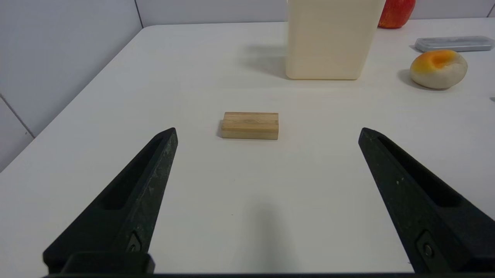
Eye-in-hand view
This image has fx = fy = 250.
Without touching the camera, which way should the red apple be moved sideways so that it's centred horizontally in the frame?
left
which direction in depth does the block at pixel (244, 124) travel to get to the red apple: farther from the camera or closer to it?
farther
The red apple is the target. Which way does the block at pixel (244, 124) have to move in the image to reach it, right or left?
right
